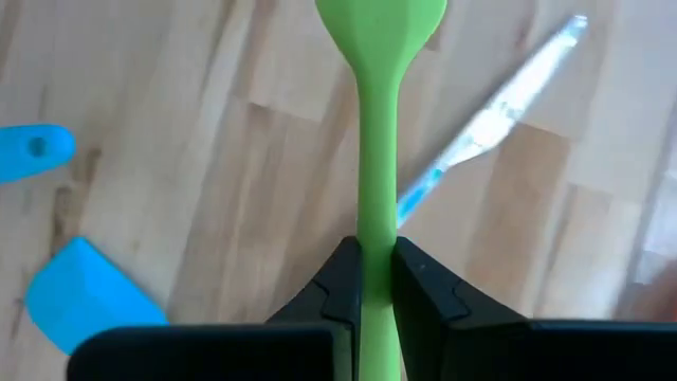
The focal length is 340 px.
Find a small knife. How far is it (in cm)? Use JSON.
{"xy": [490, 126], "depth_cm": 17.1}
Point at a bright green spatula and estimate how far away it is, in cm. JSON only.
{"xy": [382, 30], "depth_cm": 8.2}
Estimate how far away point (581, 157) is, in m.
0.18
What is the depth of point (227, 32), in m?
0.15
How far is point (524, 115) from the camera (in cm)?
17.4
